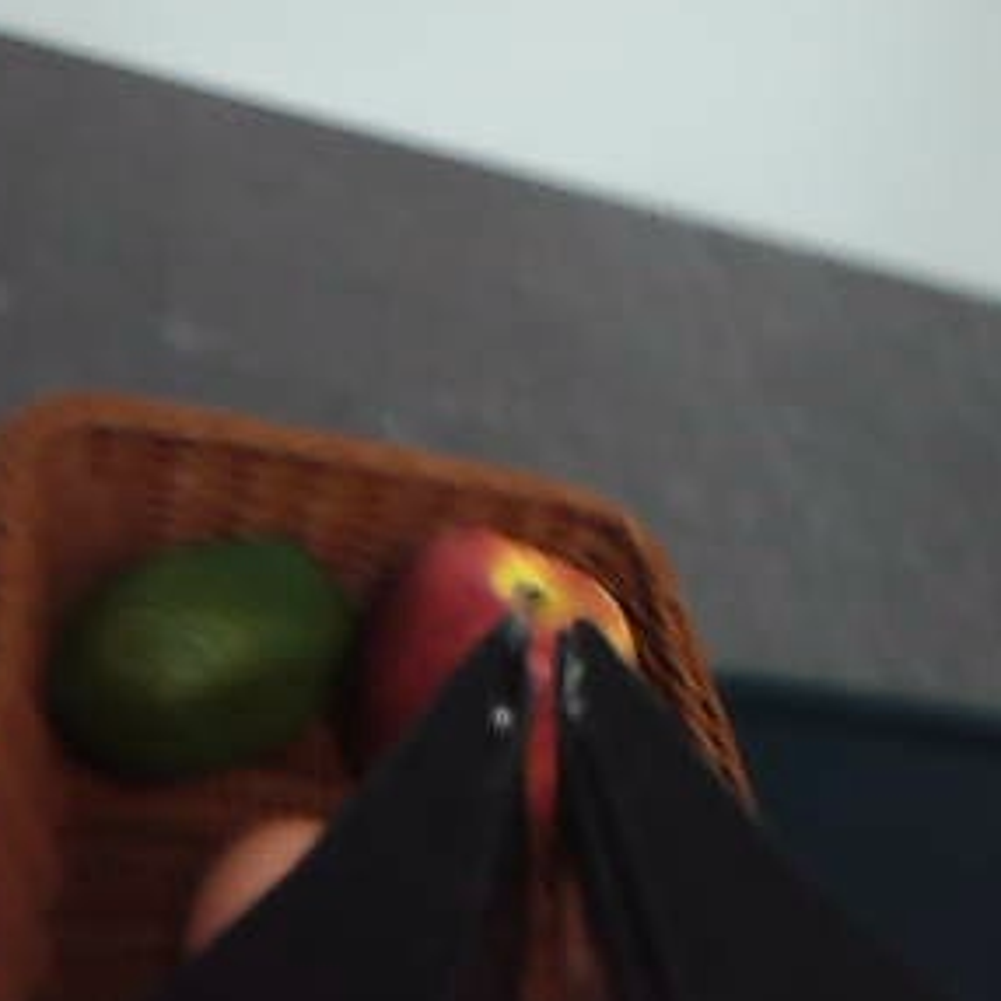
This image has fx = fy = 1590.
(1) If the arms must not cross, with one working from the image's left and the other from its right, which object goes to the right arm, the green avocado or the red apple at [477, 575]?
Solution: The red apple.
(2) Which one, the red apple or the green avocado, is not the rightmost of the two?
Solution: The green avocado.
